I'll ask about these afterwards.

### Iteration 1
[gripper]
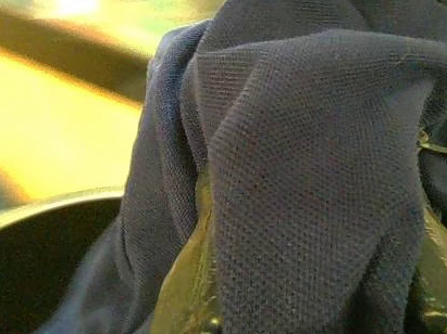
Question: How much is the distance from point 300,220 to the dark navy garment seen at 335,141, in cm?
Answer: 1.3 centimeters

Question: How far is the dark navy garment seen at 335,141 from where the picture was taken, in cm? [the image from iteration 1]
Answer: 6.4 centimeters

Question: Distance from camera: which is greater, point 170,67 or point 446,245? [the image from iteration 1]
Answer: Point 170,67


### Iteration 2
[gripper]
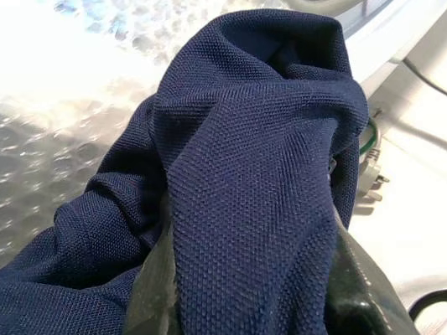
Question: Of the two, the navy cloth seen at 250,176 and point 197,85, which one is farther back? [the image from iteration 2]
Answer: Point 197,85

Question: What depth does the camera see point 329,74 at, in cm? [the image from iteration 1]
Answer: 6.8 centimeters


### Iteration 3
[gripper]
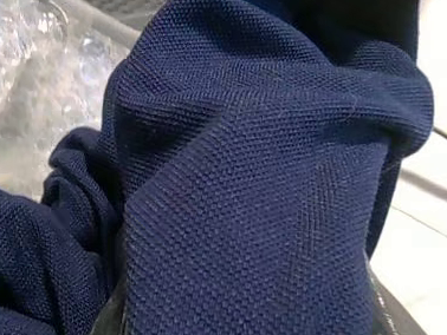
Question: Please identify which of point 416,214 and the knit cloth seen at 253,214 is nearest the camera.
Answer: The knit cloth seen at 253,214

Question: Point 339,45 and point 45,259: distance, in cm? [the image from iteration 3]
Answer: 7.3 centimeters

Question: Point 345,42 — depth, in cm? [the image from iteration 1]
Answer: 7.2 centimeters

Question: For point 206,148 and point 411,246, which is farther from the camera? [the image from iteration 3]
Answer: Point 411,246

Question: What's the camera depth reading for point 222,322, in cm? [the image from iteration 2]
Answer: 5.3 centimeters

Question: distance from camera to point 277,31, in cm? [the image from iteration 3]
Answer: 9.1 centimeters

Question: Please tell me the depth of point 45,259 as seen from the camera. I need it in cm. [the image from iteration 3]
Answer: 9.0 centimeters

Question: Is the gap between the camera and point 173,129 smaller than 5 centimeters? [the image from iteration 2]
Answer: No

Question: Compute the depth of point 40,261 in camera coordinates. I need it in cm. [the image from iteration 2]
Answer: 9.3 centimeters

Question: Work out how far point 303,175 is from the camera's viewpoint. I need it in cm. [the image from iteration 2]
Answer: 6.5 centimeters

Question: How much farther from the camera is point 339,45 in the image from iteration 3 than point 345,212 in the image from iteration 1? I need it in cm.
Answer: 4.1 centimeters

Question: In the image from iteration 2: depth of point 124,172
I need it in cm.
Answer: 10.4 centimeters

